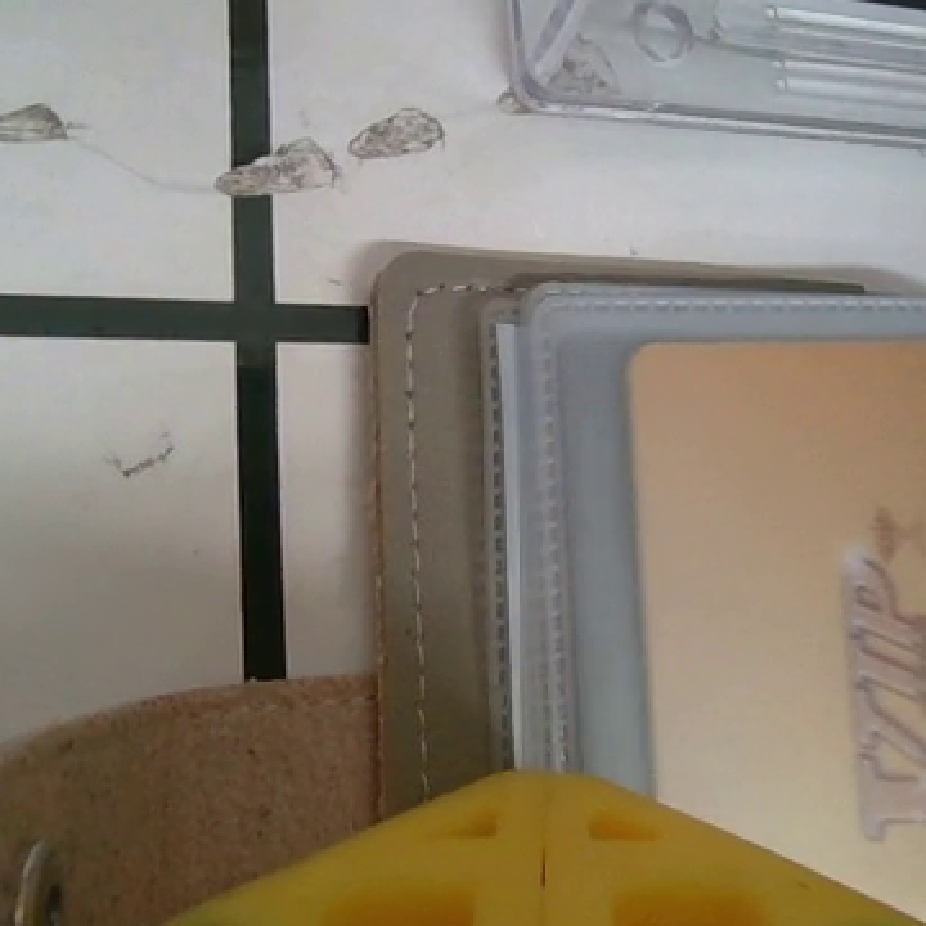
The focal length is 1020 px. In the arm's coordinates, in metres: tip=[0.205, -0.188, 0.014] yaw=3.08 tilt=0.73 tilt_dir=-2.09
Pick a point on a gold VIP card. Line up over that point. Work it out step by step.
Gold VIP card: pixel (875, 531)
Going straight down, the gripper lands at: (517, 811)
Error right in the picture ≈ 0.035 m
Error up in the picture ≈ 0.028 m
Picture right, in the arm's axes = (cos(yaw), sin(yaw)) = (cos(3.08), sin(3.08)) = (-0.998, 0.062)
Picture up, in the arm's axes = (-sin(yaw), cos(yaw)) = (-0.062, -0.998)
Move = error right · picture right + error up · picture up = 0.035 · (-0.998, 0.062) + 0.028 · (-0.062, -0.998) = (-0.037, -0.026) m
Goal = tip + move = (0.205, -0.188) + (-0.037, -0.026) = (0.168, -0.214) m
Distance to move = √((-0.037)² + (-0.026)²) = 0.045 m
Lined up before moving (within 0.02 m)? 0.045 ≥ 0.02, so no
